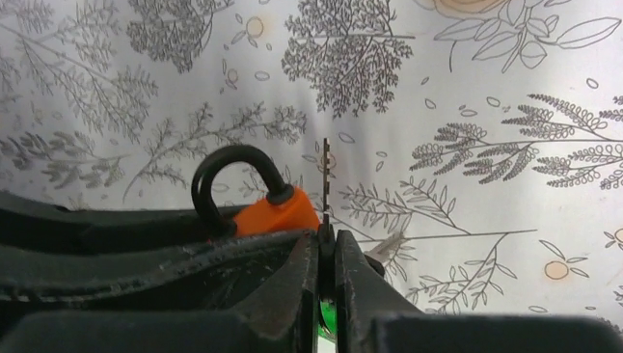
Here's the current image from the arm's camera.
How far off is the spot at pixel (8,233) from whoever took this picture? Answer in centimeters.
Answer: 12.3 cm.
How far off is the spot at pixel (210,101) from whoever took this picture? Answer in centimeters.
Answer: 21.7 cm.
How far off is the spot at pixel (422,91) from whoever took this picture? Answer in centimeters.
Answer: 17.4 cm.
